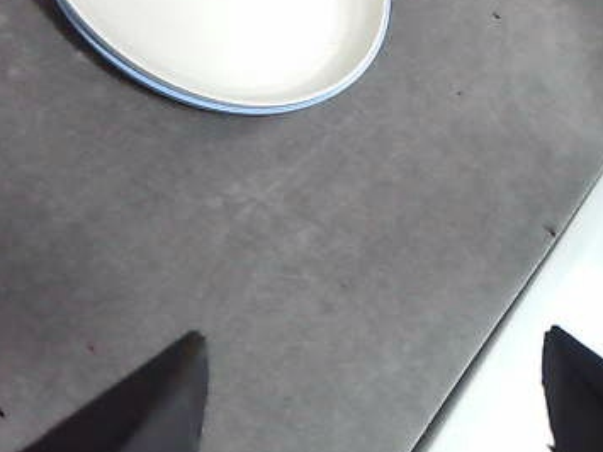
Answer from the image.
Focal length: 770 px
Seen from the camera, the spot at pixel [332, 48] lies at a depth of 455 millimetres.
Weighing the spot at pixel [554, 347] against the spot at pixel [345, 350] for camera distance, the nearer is the spot at pixel [554, 347].
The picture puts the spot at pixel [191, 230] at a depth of 394 millimetres.
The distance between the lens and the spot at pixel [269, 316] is 393 millimetres.
